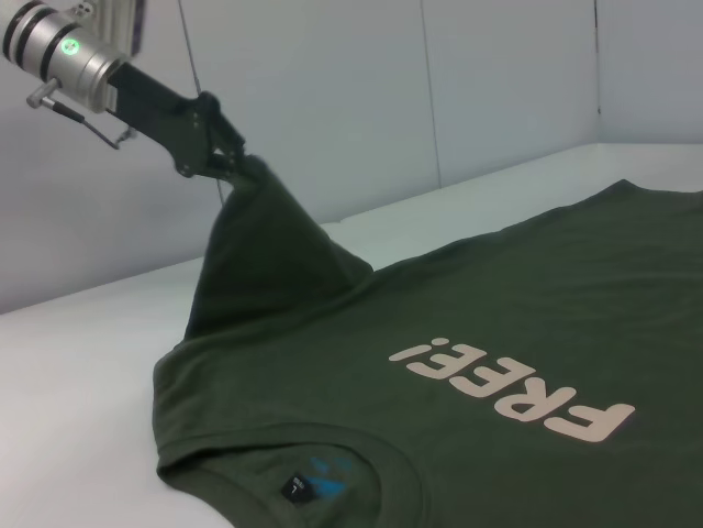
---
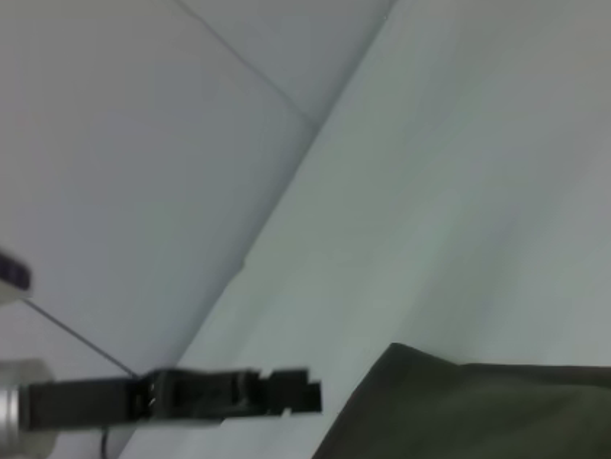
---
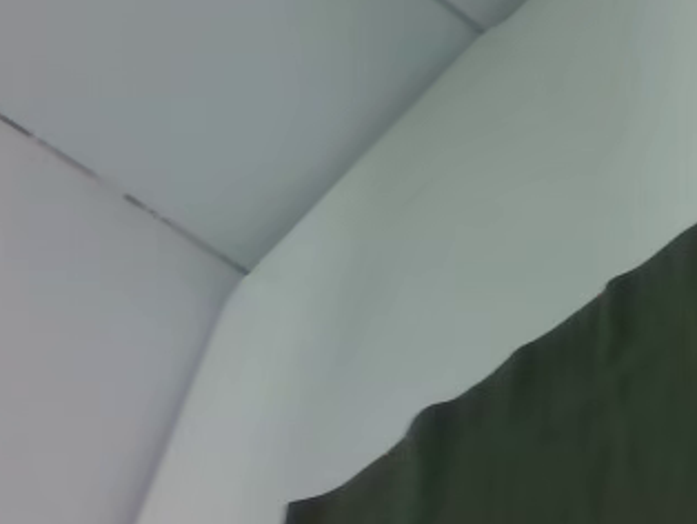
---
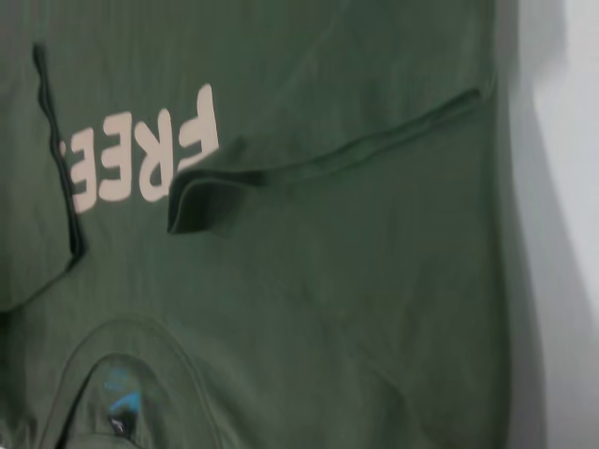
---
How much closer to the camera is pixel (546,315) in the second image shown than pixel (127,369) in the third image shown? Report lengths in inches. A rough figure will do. 30 inches
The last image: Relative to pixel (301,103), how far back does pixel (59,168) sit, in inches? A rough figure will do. 6 inches
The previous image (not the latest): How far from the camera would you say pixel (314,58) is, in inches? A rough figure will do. 44 inches
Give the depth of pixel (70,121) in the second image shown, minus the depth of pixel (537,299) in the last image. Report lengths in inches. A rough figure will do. 30 inches
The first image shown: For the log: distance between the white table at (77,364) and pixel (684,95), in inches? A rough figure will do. 41 inches
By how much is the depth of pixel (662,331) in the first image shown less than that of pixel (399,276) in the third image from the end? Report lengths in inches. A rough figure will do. 5 inches
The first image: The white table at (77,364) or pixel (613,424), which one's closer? Pixel (613,424)
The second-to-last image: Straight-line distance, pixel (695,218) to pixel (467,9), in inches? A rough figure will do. 21 inches
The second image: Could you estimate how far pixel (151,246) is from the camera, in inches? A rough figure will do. 38 inches
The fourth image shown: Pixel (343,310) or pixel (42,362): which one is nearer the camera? Pixel (343,310)
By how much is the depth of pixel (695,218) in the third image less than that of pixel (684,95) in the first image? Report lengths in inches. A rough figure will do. 23 inches
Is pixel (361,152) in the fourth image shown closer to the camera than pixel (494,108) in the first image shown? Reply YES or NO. YES
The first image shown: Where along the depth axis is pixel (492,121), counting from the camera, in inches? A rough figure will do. 46 inches
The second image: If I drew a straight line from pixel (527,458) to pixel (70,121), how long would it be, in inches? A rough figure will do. 27 inches
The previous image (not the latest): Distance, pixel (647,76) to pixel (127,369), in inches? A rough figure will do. 25 inches
